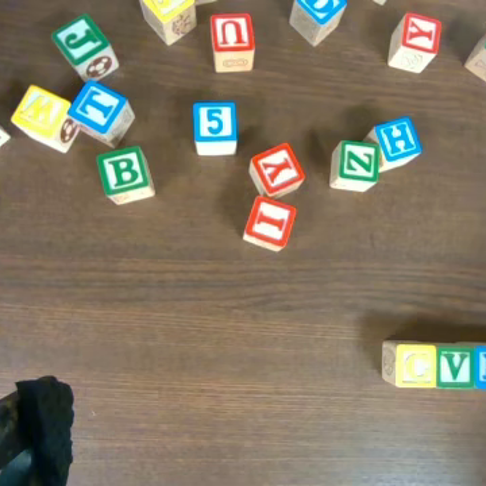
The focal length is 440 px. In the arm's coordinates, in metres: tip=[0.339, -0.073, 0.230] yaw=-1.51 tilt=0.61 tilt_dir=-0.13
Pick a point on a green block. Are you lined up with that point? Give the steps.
Green block: at (456, 358)
Where the gripper would land, going straight down: (244, 334)
Gap right in the image ≈ 0.153 m
Gap up in the image ≈ -0.016 m
Image right, in the arm's axes = (cos(yaw), sin(yaw)) = (cos(-1.51), sin(-1.51)) = (0.061, -0.998)
Image up, in the arm's axes = (-sin(yaw), cos(yaw)) = (0.998, 0.061)
Move = gap right * image right + gap up * image up = 0.153 * (0.061, -0.998) + (-0.016) * (0.998, 0.061) = (-0.007, -0.154) m
Goal = tip + move = (0.339, -0.073) + (-0.007, -0.154) = (0.332, -0.227) m
Length of the move = sqrt((-0.007)^2 + (-0.154)^2) = 0.154 m
Lined up (within 0.02 m)? 0.154 >= 0.02, so no
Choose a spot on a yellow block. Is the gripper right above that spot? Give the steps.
Yellow block: at (42, 108)
Where the gripper would land, going straight down: (244, 334)
Gap right in the image ≈ -0.143 m
Gap up in the image ≈ 0.154 m
Image right, in the arm's axes = (cos(yaw), sin(yaw)) = (cos(-1.51), sin(-1.51)) = (0.061, -0.998)
Image up, in the arm's axes = (-sin(yaw), cos(yaw)) = (0.998, 0.061)
Move = gap right * image right + gap up * image up = -0.143 * (0.061, -0.998) + 0.154 * (0.998, 0.061) = (0.145, 0.152) m
Goal = tip + move = (0.339, -0.073) + (0.145, 0.152) = (0.484, 0.079) m
Length of the move = sqrt(0.145^2 + 0.152^2) = 0.210 m
Lined up (within 0.02 m)? 0.210 >= 0.02, so no
